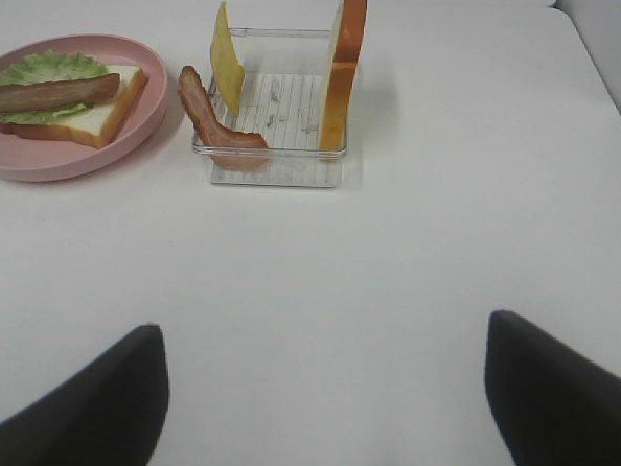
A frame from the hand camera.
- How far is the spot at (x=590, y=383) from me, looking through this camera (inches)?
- 3.3 in
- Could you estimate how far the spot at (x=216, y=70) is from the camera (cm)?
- 49.4 cm
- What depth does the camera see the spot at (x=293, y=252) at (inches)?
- 16.9 in
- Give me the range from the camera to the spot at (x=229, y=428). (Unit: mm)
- 344 mm
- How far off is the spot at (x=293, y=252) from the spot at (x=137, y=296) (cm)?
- 12.5 cm
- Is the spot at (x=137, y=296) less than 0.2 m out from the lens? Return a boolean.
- false
